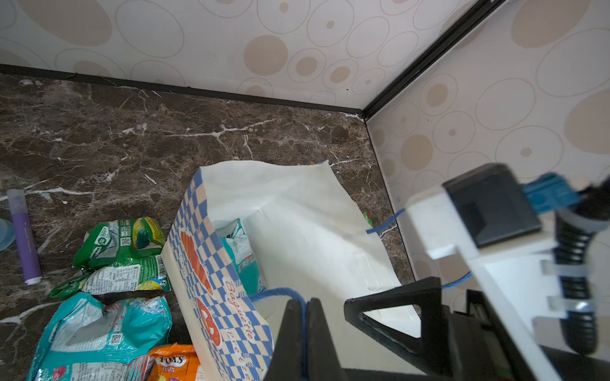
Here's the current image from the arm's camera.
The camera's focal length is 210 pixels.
Could you estimate how far point (73, 305) is from the camera? No need to be exact. Write numbers in words.
=> twenty-eight centimetres
What's the depth to point (462, 349)? No need to be exact. Write numbers in words.
=> ten centimetres
Is it point (329, 253) or point (421, 184) that's closer to the camera?
=> point (329, 253)
So which is further, point (71, 222) or point (477, 368)?
=> point (71, 222)
Depth reading at point (128, 283)? No need to be exact. Write numbers in words.
=> thirty-one centimetres
Roughly how far is point (421, 184) from point (73, 305) in the actual scene? No need to be exact. Write numbers in words.
=> seventy-nine centimetres
